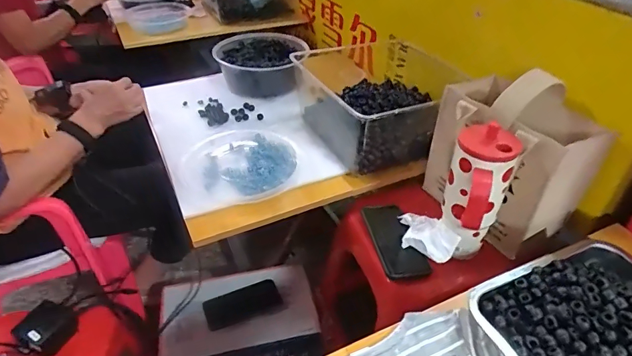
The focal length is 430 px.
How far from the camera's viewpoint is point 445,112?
75.9 centimetres

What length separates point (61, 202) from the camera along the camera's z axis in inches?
30.20

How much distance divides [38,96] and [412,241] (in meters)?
0.812

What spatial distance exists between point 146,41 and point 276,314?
2.811 feet

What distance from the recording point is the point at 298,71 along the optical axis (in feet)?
3.267

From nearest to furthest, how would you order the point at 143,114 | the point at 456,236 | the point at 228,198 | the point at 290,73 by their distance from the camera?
the point at 456,236 < the point at 228,198 < the point at 143,114 < the point at 290,73

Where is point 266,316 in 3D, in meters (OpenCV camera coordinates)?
(-0.108, 0.301, 0.925)

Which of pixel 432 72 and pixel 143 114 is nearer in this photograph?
pixel 143 114

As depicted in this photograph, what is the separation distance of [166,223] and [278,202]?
0.293 meters

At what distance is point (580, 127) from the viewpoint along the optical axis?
0.744 metres

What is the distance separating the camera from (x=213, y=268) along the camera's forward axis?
4.149 ft

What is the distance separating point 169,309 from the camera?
0.928 m

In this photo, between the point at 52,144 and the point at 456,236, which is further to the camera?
the point at 52,144

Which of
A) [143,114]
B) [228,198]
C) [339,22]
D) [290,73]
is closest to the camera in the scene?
[228,198]

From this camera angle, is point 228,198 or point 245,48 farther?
point 245,48

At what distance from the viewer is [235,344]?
2.835ft

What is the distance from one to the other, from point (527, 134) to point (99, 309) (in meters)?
0.823

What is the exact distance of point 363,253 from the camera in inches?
30.98

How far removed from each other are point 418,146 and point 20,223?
0.750m

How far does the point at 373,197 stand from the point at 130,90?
523 millimetres

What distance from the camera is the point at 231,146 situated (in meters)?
0.846

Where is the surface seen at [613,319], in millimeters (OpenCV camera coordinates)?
(308, 147, 442)

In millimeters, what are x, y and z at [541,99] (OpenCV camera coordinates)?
(371, -130, 702)
